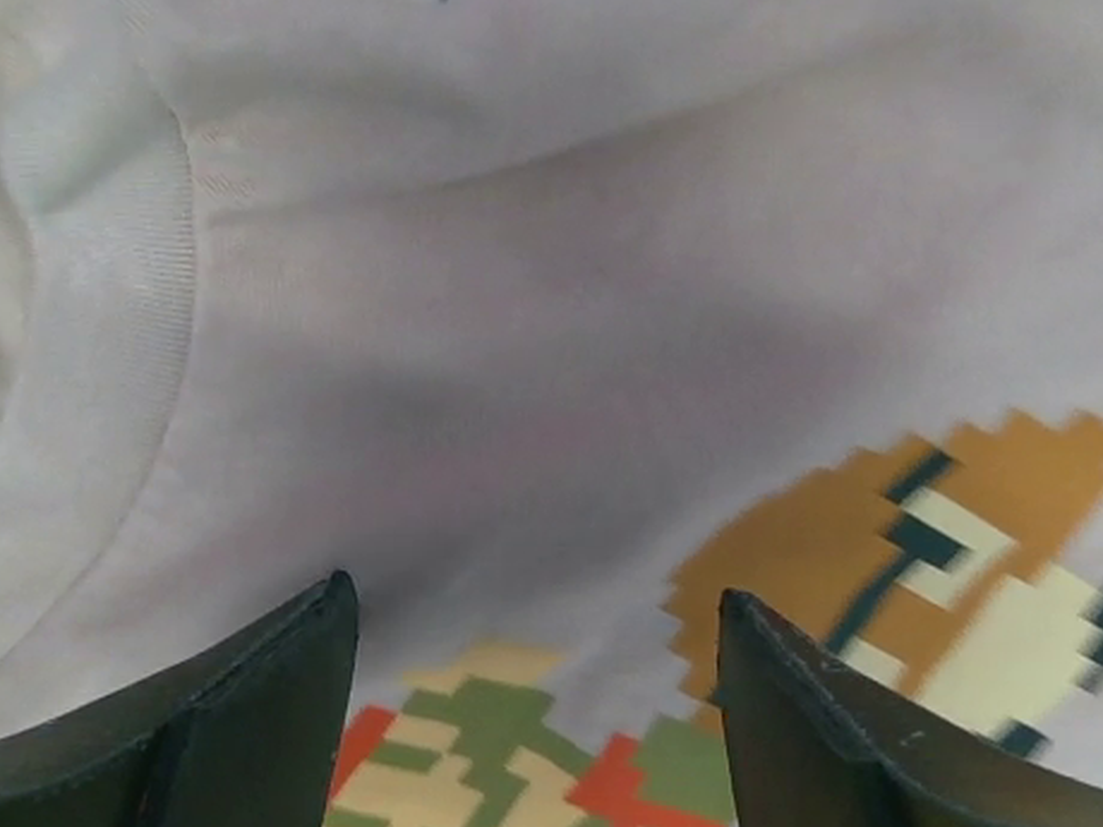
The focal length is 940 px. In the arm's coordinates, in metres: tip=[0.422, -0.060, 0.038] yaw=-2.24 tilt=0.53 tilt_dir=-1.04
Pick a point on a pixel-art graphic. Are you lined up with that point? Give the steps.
Pixel-art graphic: pixel (912, 562)
Spot straight below the gripper: (514, 543)
Error right in the image ≈ 0.080 m
Error up in the image ≈ -0.009 m
Image right, in the arm's axes = (cos(yaw), sin(yaw)) = (cos(-2.24), sin(-2.24)) = (-0.620, -0.784)
Image up, in the arm's axes = (-sin(yaw), cos(yaw)) = (0.784, -0.620)
Move = error right × image right + error up × image up = 0.080 × (-0.620, -0.784) + (-0.009) × (0.784, -0.620) = (-0.057, -0.057) m
Goal = tip + move = (0.422, -0.060) + (-0.057, -0.057) = (0.365, -0.117) m
Distance to move = √((-0.057)² + (-0.057)²) = 0.081 m
Lined up (within 0.02 m)? 0.081 ≥ 0.02, so no
